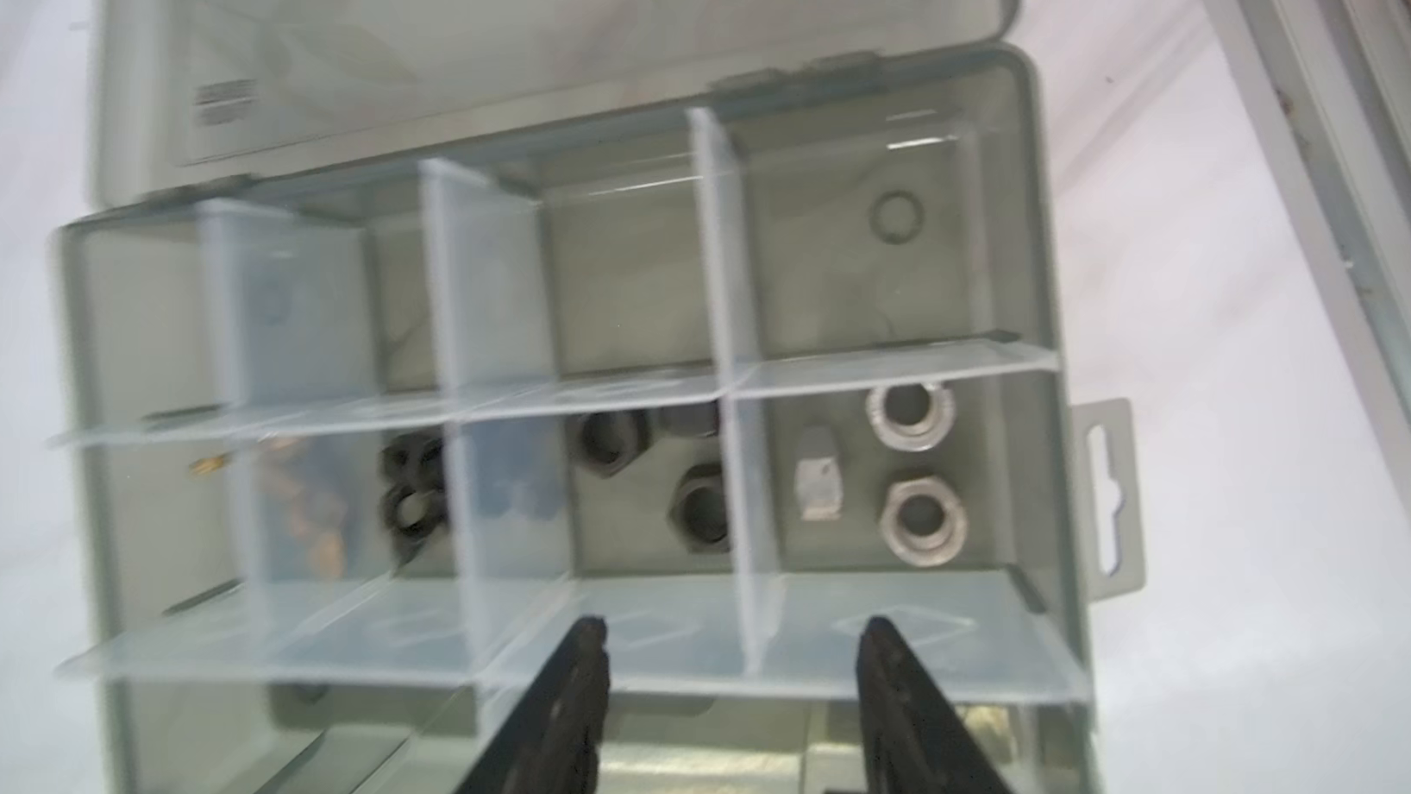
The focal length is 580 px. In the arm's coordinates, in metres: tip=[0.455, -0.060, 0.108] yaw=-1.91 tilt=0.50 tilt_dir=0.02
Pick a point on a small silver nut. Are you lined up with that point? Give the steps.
Small silver nut: at (923, 518)
Spot straight below the gripper: (788, 494)
Gap right in the picture ~ 0.042 m
Gap up in the picture ~ -0.004 m
Picture right, in the arm's axes = (cos(yaw), sin(yaw)) = (cos(-1.91), sin(-1.91)) = (-0.333, -0.943)
Picture up, in the arm's axes = (-sin(yaw), cos(yaw)) = (0.943, -0.333)
Move = gap right * picture right + gap up * picture up = 0.042 * (-0.333, -0.943) + (-0.004) * (0.943, -0.333) = (-0.018, -0.038) m
New position = tip + move = (0.455, -0.060) + (-0.018, -0.038) = (0.437, -0.098) m
Length of the move = sqrt((-0.018)**2 + (-0.038)**2) = 0.042 m
Lined up (within 0.02 m)? 0.042 >= 0.02, so no
